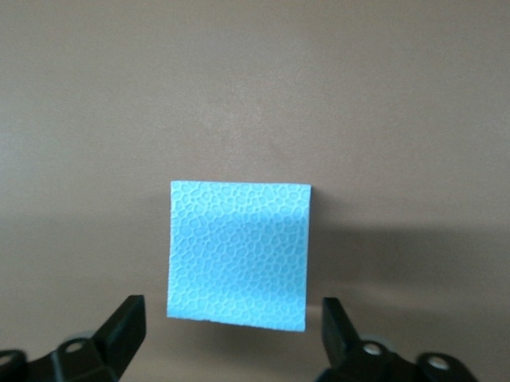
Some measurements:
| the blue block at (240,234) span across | 6 cm |
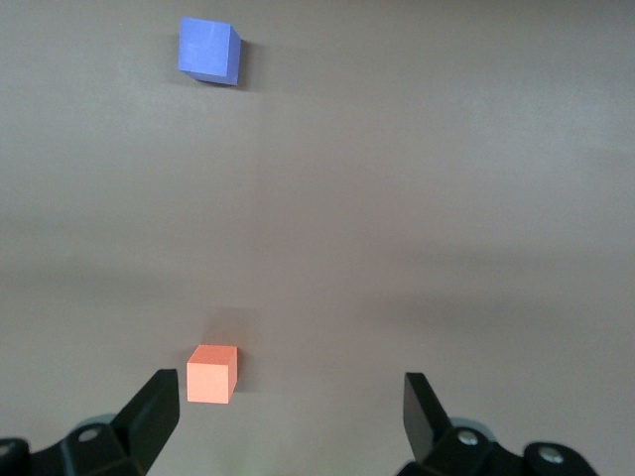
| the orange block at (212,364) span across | 7 cm |
